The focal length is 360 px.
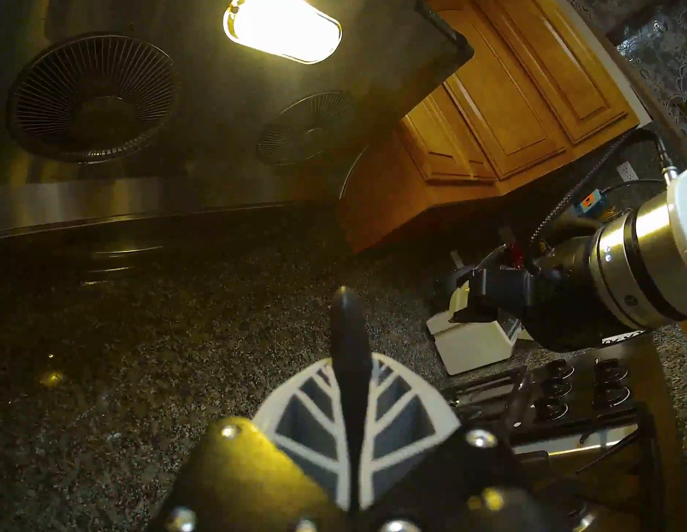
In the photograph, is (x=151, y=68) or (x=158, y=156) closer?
(x=151, y=68)

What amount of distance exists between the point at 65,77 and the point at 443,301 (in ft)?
3.33

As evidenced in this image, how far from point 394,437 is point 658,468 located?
42.7 cm

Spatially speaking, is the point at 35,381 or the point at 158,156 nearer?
the point at 35,381

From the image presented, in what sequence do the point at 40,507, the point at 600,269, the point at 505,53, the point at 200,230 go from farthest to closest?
the point at 505,53 > the point at 200,230 > the point at 40,507 > the point at 600,269

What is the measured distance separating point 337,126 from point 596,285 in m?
0.62

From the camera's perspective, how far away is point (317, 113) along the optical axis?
25.45 inches

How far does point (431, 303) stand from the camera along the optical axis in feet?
3.93

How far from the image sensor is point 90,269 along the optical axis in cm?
52.1

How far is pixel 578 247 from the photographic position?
0.743ft

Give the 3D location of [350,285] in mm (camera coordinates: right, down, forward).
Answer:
(18, 54, 941)

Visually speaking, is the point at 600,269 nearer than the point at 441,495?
No

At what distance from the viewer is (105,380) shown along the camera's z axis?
18.77 inches

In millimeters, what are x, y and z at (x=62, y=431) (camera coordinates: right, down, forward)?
(-369, 216, 409)

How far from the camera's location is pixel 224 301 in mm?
669

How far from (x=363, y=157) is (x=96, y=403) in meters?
0.78

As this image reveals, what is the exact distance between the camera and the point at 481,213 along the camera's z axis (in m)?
1.59

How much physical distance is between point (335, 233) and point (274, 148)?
362 mm

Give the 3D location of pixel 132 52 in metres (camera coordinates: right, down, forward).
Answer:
(-0.233, -0.233, 0.352)

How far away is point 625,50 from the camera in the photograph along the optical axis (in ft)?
5.50

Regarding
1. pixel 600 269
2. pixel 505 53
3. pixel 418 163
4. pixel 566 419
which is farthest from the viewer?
pixel 505 53

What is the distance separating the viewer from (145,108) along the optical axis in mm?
432

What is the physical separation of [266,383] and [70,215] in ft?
1.39
